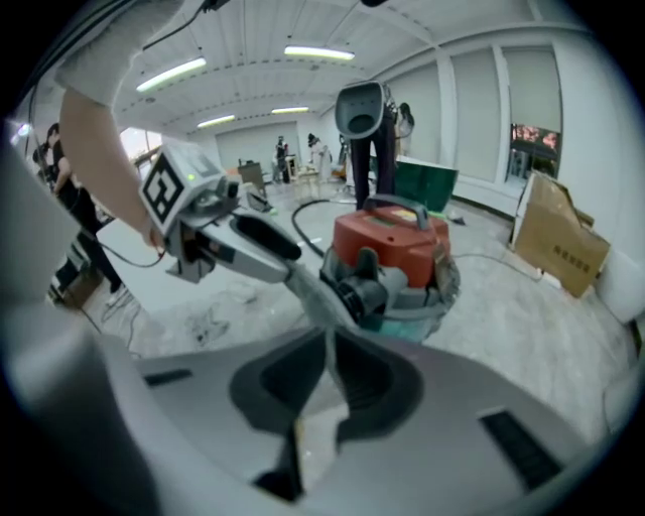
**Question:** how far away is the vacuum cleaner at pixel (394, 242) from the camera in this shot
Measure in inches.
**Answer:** Estimated at 7.9 inches.

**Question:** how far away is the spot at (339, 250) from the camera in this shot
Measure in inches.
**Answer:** Estimated at 10.8 inches.

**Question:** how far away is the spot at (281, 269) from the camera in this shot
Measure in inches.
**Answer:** Estimated at 5.7 inches.

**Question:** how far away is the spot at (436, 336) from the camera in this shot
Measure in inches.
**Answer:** Estimated at 18.2 inches.

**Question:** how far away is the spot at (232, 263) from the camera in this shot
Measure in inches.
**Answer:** Estimated at 5.2 inches.

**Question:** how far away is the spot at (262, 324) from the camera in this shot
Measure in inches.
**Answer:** Estimated at 23.0 inches.

